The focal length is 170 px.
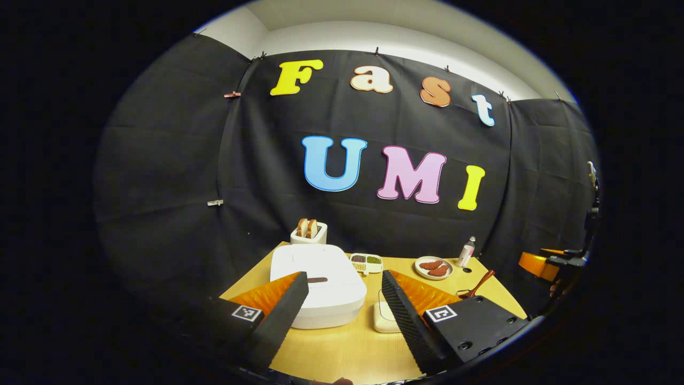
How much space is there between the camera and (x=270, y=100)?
78.5 centimetres

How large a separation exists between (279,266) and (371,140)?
2.427 ft

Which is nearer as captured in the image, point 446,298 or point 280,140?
point 446,298

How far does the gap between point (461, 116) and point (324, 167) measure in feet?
2.853

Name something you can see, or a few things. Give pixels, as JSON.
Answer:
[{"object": "pale wooden tabletop", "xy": [348, 347]}]

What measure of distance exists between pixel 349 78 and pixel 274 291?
1051mm

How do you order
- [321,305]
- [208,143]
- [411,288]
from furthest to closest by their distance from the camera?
1. [208,143]
2. [321,305]
3. [411,288]

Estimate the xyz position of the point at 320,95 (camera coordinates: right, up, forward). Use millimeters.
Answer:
(-123, 629, 770)

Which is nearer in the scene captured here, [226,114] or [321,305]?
[321,305]

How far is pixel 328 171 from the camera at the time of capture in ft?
2.809

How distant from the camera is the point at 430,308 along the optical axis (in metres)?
0.069

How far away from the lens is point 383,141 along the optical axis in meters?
0.804

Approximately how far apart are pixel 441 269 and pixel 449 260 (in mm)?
174

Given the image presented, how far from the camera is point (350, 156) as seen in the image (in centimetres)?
83.3

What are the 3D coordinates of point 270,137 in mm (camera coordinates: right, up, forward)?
(-401, 377, 828)

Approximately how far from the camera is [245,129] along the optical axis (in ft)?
2.641

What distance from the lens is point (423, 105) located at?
28.51 inches

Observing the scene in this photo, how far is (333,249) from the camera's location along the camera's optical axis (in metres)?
0.558
